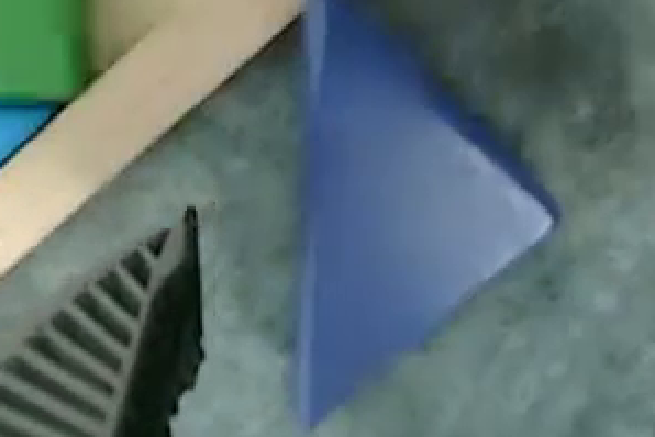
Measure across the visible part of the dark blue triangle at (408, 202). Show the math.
Physical span ≈ 3.2 cm
Edges: (302, 200), (557, 206)
Span in pixels = √((557 − 302)² + (206 − 200)²) = 255 px
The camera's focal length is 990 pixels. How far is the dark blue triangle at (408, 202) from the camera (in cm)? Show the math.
Distance from the camera = focal length × physical span ÷ span in pixels = 990 × 3.2 ÷ 255 = 12.4 cm
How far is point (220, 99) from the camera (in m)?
0.130
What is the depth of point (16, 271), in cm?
14.0
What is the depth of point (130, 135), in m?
0.130
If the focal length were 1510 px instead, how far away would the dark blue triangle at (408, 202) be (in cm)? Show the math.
Distance from the camera = focal length × physical span ÷ span in pixels = 1510 × 3.2 ÷ 255 = 18.9 cm
